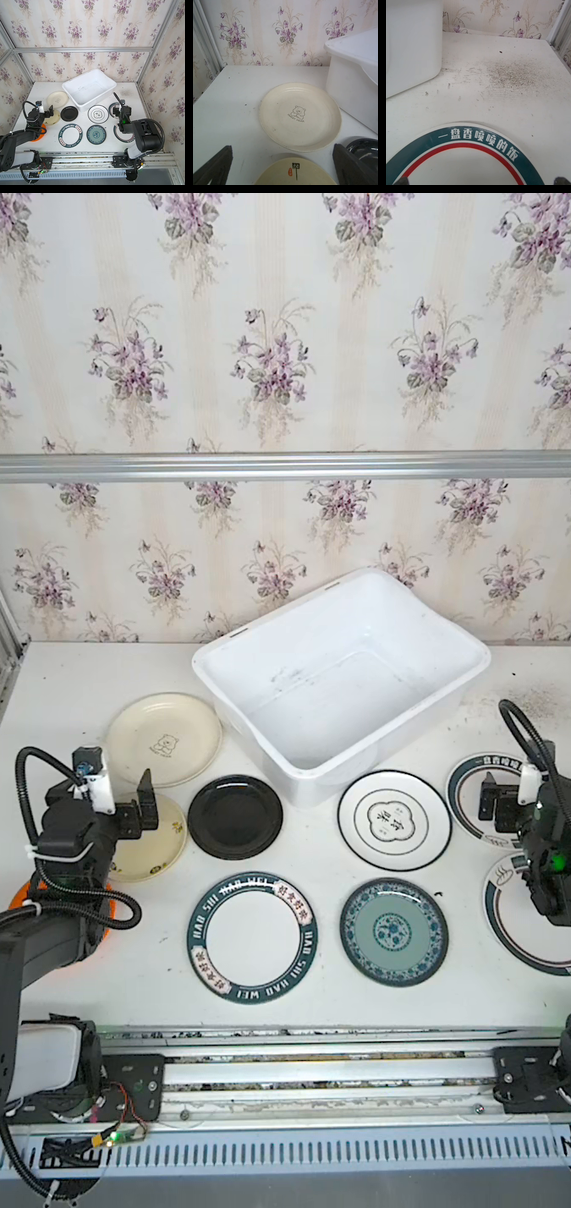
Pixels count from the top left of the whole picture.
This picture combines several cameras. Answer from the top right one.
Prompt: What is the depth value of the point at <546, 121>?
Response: 0.232 metres

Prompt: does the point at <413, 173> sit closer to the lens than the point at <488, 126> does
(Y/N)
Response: Y

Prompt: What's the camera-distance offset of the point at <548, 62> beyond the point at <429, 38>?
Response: 0.147 metres

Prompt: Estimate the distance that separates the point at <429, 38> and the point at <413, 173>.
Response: 0.156 metres

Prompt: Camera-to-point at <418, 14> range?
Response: 0.172 metres

